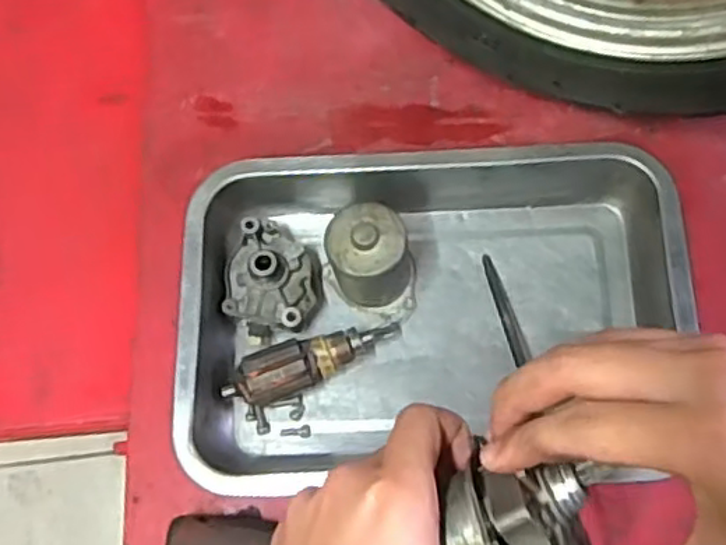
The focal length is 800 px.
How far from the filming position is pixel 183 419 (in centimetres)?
47.7

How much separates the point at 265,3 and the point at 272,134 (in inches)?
4.25

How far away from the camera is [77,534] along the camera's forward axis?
2.641ft

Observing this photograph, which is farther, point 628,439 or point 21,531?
point 21,531

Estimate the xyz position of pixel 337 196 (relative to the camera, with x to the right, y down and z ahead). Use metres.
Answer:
(-0.017, -0.052, 0.551)

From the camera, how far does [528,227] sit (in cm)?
53.8

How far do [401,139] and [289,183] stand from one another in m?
0.09

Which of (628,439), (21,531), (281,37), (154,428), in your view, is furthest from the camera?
(21,531)

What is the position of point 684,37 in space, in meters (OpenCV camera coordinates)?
(0.191, -0.140, 0.466)

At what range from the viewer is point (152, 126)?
585 millimetres

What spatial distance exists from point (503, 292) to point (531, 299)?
0.068ft

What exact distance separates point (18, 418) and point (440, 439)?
1.127 feet

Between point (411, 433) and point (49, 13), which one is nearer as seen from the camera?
point (411, 433)

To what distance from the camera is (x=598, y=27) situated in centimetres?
48.8

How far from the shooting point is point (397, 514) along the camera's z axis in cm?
29.2

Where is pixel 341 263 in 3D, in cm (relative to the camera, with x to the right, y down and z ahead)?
(-1.3, -0.5, 47.3)

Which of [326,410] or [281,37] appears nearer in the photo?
[326,410]

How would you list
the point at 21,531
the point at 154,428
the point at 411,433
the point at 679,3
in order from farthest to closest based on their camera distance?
the point at 21,531, the point at 154,428, the point at 679,3, the point at 411,433

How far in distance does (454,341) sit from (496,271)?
0.05 m

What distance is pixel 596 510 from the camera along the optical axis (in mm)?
480

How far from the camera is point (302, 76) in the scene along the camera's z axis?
0.59 metres

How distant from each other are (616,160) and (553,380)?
258mm

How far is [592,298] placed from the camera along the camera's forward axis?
1.699ft
